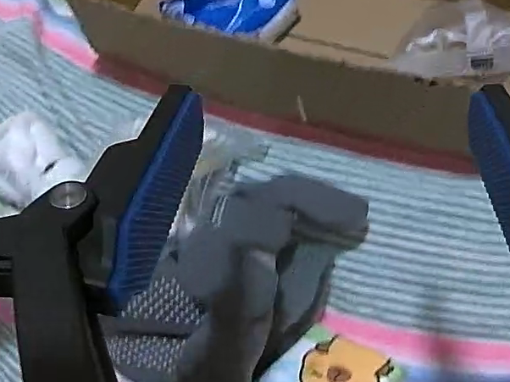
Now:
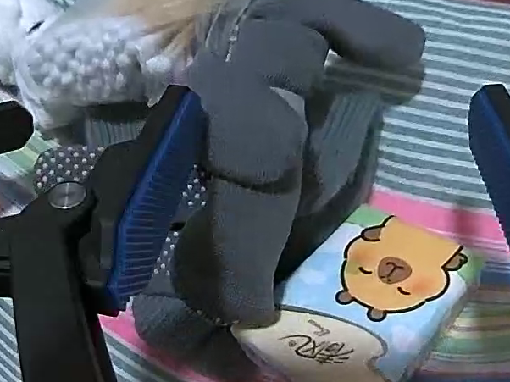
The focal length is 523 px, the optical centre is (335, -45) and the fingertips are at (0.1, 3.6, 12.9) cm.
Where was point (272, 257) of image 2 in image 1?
[251, 361]
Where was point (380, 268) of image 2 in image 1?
[329, 373]
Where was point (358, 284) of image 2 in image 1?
out of view
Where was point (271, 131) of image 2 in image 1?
[251, 278]
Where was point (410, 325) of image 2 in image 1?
out of view
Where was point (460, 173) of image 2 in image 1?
[394, 302]
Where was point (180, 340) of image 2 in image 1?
out of view
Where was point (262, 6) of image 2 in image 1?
[244, 185]
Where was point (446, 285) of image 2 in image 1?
out of view
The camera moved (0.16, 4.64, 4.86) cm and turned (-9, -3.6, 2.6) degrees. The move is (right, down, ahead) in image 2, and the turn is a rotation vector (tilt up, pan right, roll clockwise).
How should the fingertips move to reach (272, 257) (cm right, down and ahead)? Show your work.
Match in image 1: (251, 361)
Lens distortion: too large to triangulate
Depth ≈ 11.4 cm
Right of the camera ≈ -1.6 cm
Down from the camera ≈ 7.5 cm
Offset = (right, down, depth) - fingertips = (-1.6, 7.5, 11.4) - (0.1, 3.6, 12.9) = (-1.7, 3.9, -1.5) cm
Would closing now pinch that exact spot? no
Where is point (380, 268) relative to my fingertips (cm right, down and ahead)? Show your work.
Match in image 1: (329, 373)
Lens distortion: too large to triangulate
Depth ≈ 13.0 cm
Right of the camera ≈ 1.3 cm
Down from the camera ≈ 9.0 cm
Offset = (right, down, depth) - fingertips = (1.3, 9.0, 13.0) - (0.1, 3.6, 12.9) = (1.2, 5.4, 0.1) cm
Would closing now pinch that exact spot? no
